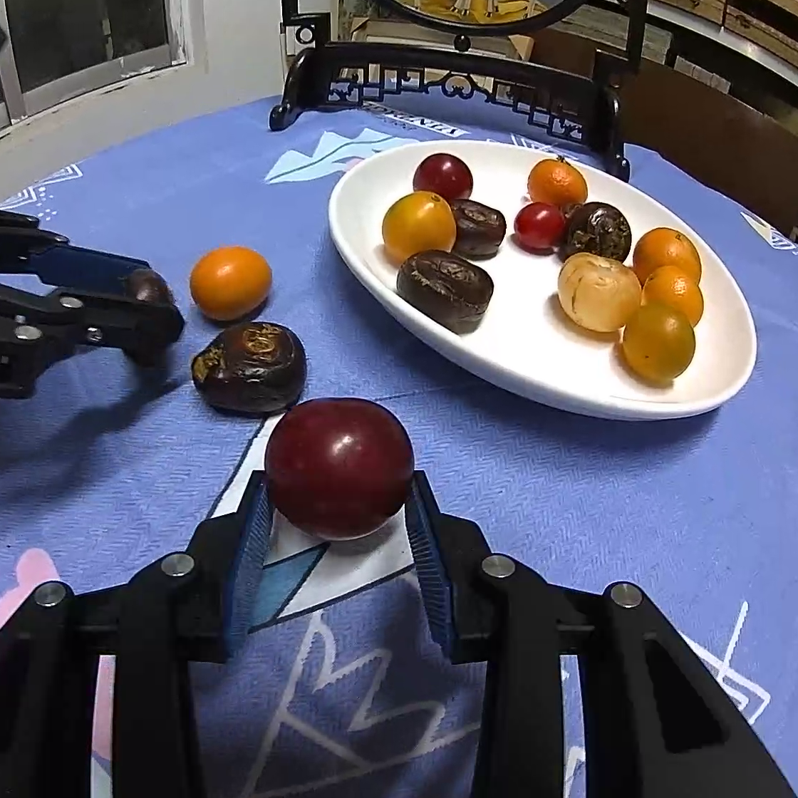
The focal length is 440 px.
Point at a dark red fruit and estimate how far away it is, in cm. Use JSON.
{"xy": [338, 457], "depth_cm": 10.2}
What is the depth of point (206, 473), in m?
0.152
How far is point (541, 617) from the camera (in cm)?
5.9
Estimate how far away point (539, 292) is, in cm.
21.2
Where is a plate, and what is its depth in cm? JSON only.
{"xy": [524, 345], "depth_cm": 18.6}
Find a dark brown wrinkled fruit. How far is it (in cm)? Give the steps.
Pixel: (251, 370)
Edge pixels: (191, 368), (306, 368)
Size in the image = 306 − 191 = 115 px
Physical size ≈ 4.5 cm
Distance = focal length × physical size ÷ size in the image = 440 × 4.5 ÷ 115 = 17.2 cm
